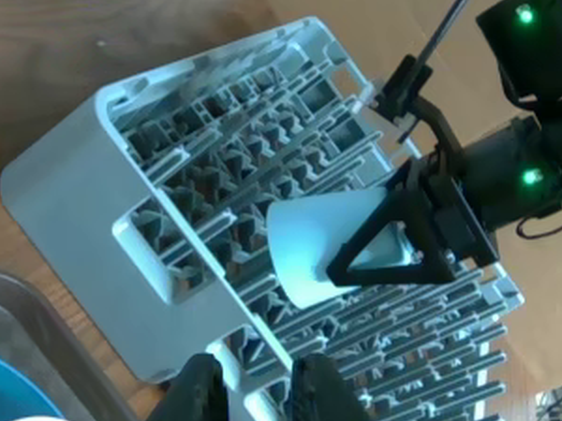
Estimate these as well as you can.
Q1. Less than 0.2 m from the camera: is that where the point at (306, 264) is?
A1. No

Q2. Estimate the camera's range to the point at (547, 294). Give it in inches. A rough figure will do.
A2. 37 in

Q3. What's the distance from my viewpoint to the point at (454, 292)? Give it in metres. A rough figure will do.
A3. 0.73 m

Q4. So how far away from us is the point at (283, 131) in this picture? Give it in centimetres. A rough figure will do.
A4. 69 cm

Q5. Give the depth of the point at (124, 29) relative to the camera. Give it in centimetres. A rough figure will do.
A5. 61 cm

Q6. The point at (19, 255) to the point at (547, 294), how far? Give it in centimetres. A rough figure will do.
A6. 81 cm

